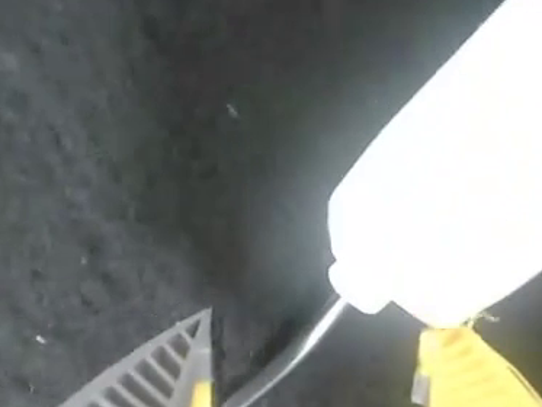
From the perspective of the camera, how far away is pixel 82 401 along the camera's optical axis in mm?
95

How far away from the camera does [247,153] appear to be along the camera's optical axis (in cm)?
12.0

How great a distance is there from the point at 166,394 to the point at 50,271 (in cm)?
4.3

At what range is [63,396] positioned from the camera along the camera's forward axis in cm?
14.2

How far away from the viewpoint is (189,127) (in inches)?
4.62

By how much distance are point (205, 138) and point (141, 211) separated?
0.019 meters

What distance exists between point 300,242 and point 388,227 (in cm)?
3.2

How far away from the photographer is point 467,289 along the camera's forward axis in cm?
10.0

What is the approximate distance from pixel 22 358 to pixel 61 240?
3.0 cm

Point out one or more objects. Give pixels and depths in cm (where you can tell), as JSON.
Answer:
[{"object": "white rectangular outlet socket block", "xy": [515, 160], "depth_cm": 9.0}, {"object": "thin cord", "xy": [284, 369]}]

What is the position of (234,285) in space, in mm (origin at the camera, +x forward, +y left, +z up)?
(131, 7, -16)

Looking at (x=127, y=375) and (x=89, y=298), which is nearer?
(x=127, y=375)

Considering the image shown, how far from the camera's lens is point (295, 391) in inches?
5.64

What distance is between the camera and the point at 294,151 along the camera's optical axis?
120 mm

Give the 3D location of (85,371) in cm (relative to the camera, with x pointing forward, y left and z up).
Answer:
(13.9, 3.9, -3.6)

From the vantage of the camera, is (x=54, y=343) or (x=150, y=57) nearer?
(x=150, y=57)

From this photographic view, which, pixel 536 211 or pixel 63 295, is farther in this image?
pixel 63 295

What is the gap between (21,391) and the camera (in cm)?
14.1
